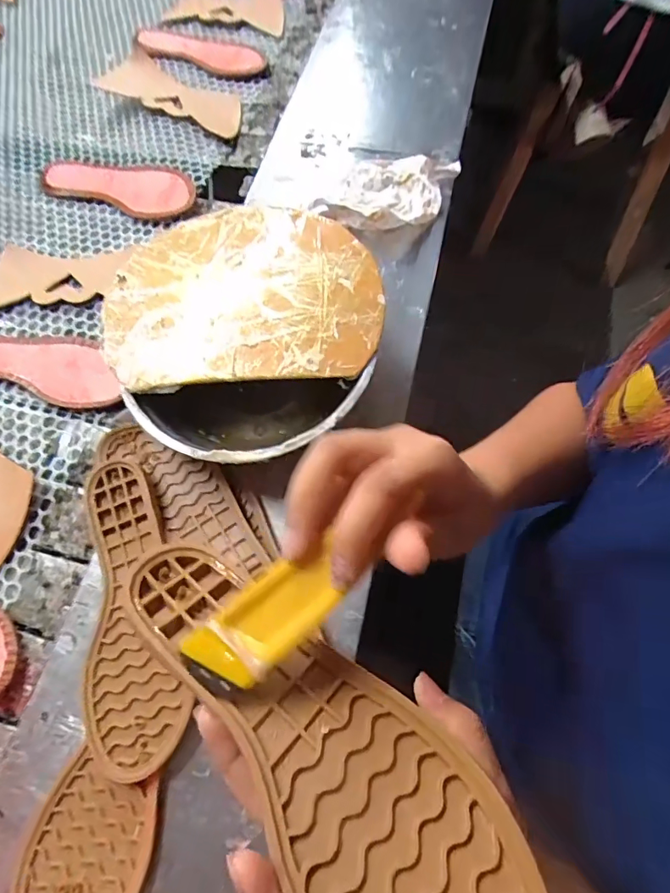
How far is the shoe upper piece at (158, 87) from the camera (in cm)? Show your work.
Edges: (95, 78), (237, 137)
Real size ≈ 22.3 cm
Size in pixels = √((237 - 95)² + (137 - 78)²) = 154 px
Focal length ≈ 470 px
Distance from the camera = focal length × real size / size in pixels = 470 × 22.3 / 154 = 68.1 cm
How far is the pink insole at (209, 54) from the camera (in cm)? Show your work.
Edges: (136, 38), (267, 68)
Real size ≈ 21.2 cm
Size in pixels = √((267 - 136)² + (68 - 38)²) = 134 px
Distance from the camera = focal length × real size / size in pixels = 470 × 21.2 / 134 = 74.4 cm
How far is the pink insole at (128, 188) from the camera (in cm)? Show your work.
Edges: (42, 187), (196, 196)
Real size ≈ 19.8 cm
Size in pixels = √((196 - 42)² + (196 - 187)²) = 154 px
Distance from the camera = focal length × real size / size in pixels = 470 × 19.8 / 154 = 60.4 cm
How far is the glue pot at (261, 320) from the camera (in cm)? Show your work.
Edges: (102, 331), (382, 331)
Real size ≈ 26.4 cm
Size in pixels = 382 - 102 = 280 px
Distance from the camera = focal length × real size / size in pixels = 470 × 26.4 / 280 = 44.3 cm
